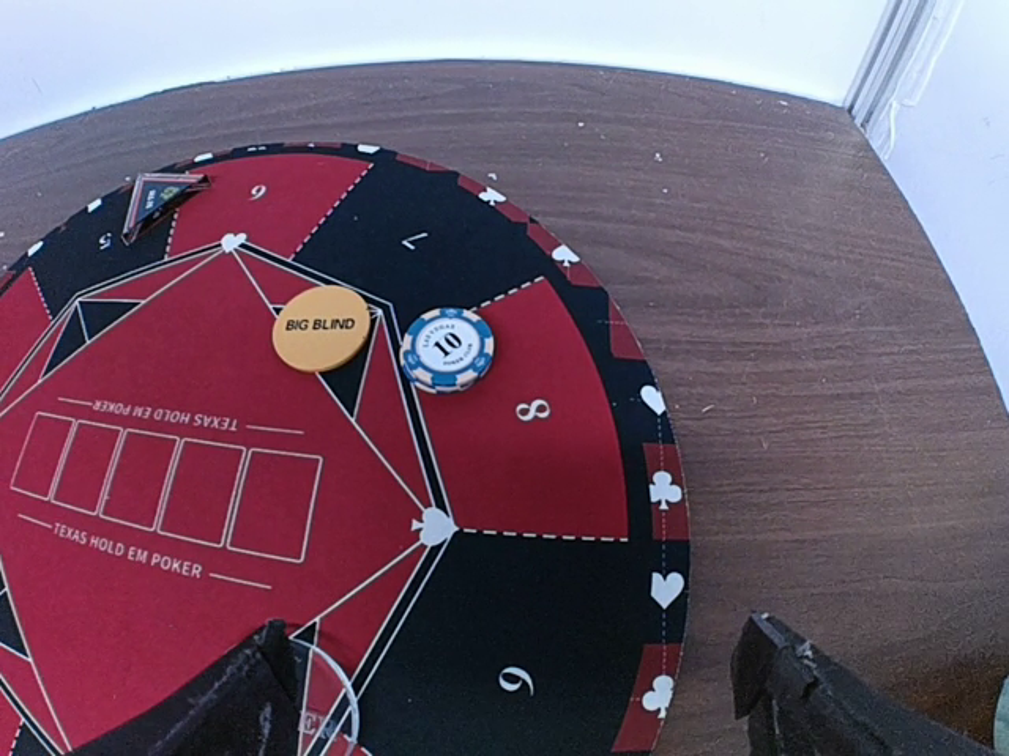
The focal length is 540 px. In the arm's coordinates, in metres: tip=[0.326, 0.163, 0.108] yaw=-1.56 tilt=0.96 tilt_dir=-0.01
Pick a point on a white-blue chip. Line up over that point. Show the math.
White-blue chip: pixel (446, 353)
Spot straight below the gripper: (514, 664)
Gap right in the picture ≈ -0.028 m
Gap up in the picture ≈ 0.126 m
Picture right, in the arm's axes = (cos(yaw), sin(yaw)) = (cos(-1.56), sin(-1.56)) = (0.011, -1.000)
Picture up, in the arm's axes = (-sin(yaw), cos(yaw)) = (1.000, 0.011)
Move = gap right · picture right + gap up · picture up = -0.028 · (0.011, -1.000) + 0.126 · (1.000, 0.011) = (0.126, 0.029) m
Goal = tip + move = (0.326, 0.163) + (0.126, 0.029) = (0.452, 0.192) m
Distance to move = √(0.126² + 0.029²) = 0.129 m
Already lined up (within 0.02 m)? 0.129 ≥ 0.02, so no
